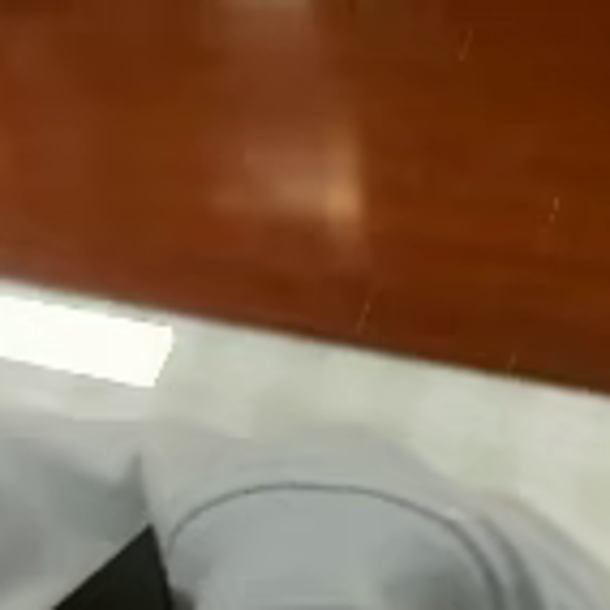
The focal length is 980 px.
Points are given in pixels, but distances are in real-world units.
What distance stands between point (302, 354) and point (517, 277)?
3.184 ft

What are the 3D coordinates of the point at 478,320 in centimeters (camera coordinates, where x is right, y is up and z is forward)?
(27.8, -2.5, 163.6)

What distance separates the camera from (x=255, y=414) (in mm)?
754

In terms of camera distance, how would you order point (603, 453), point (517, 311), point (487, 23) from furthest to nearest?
point (487, 23), point (517, 311), point (603, 453)

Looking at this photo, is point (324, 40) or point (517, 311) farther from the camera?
point (324, 40)

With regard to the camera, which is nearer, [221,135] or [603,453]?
[603,453]

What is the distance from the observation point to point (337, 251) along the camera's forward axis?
69.69 inches

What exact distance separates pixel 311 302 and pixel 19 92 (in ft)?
3.129

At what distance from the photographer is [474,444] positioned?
0.707 metres

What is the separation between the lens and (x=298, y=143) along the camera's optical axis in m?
1.980

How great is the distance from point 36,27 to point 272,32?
0.587m

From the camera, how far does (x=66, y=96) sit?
2.167 meters

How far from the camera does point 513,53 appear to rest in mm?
2097

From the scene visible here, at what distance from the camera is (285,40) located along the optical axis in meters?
2.218

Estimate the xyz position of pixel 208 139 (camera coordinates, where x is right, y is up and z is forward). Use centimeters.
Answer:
(-19.7, 33.7, 201.4)

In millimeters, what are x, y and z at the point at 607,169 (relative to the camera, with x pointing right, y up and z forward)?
(531, 238, 1847)

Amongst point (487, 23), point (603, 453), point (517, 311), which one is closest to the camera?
point (603, 453)

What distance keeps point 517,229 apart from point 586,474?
112.5 centimetres

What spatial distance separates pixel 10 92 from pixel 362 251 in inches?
37.95

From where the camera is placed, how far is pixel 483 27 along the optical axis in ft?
7.094

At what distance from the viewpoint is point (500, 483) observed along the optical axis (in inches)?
27.19

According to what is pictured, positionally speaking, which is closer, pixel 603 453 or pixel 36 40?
pixel 603 453

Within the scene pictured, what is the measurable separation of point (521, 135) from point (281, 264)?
533mm
